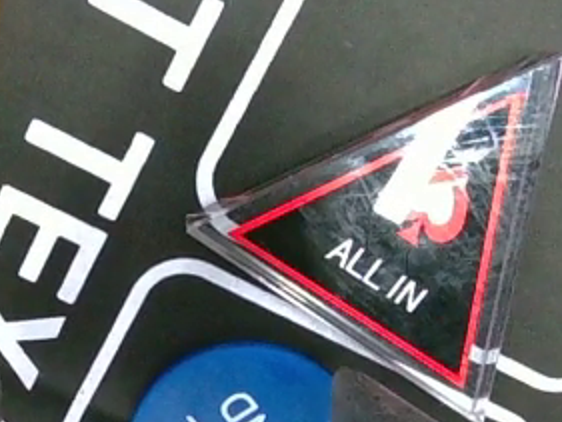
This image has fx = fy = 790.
the spot at (379, 161) camera distance:
14.6 centimeters
depth to the spot at (17, 213):
14.5 centimeters
camera depth of the spot at (509, 159):
14.9 centimeters
the spot at (187, 23) z distance from camera:
14.1 centimeters
camera range to the spot at (199, 399):
15.4 centimeters
estimated 3D distance, the spot at (17, 213) to the spot at (51, 307):
2.0 centimeters
the spot at (153, 315) camera range:
15.3 centimeters
